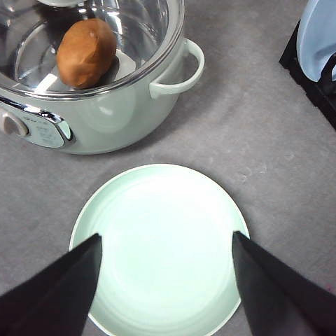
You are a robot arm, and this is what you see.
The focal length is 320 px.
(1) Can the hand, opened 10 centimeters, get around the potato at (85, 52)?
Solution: Yes
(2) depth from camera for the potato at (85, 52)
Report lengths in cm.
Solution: The camera depth at the potato at (85, 52) is 36.1 centimeters.
